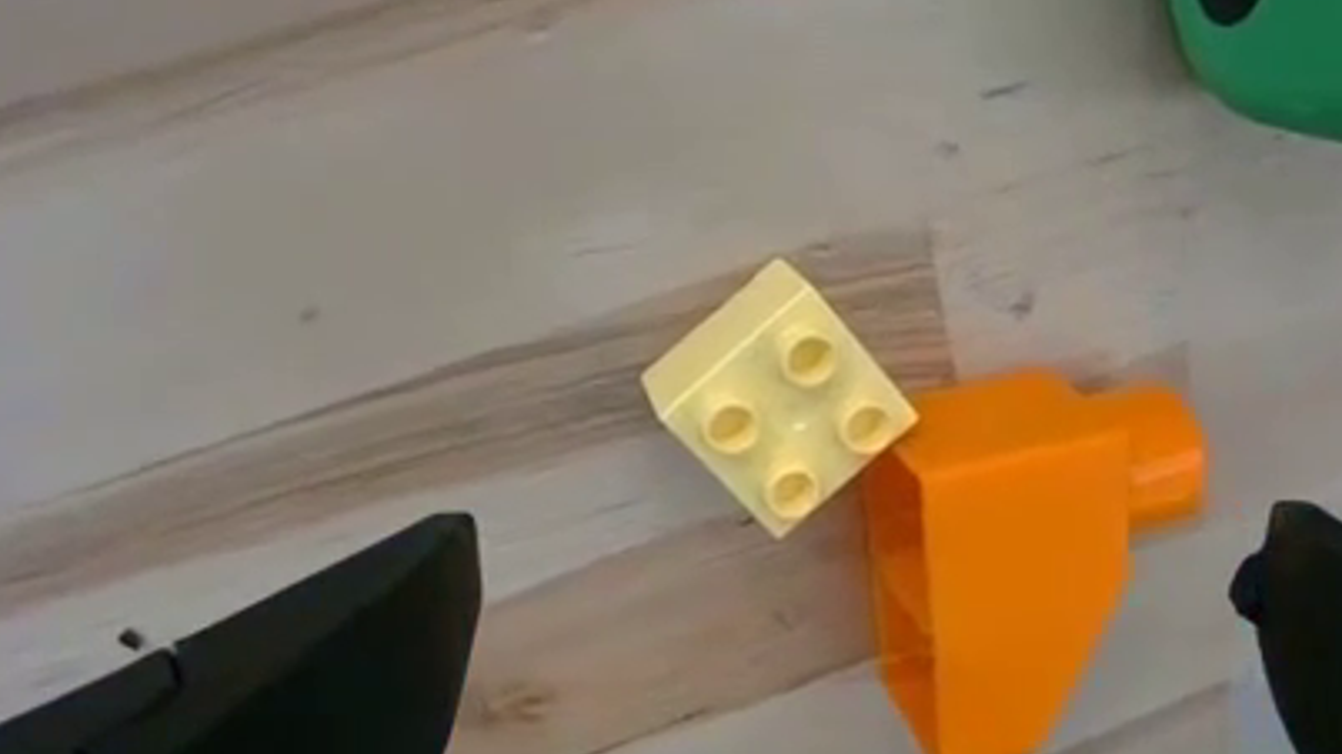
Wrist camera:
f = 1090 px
[request] If you swept your eyes down from the top edge of the picture, which of the yellow block at x=772, y=395 or the orange block at x=1003, y=555 would you come to first?
[reply] the yellow block
[request] If a cloth were dragged sideways across the view toward the left, which would be the final one it met, the orange block at x=1003, y=555 or the yellow block at x=772, y=395?
[reply] the yellow block
[request] Swiping on a touchscreen showing this image from the yellow block at x=772, y=395 straight over to the orange block at x=1003, y=555, would the swipe go left or right?
[reply] right
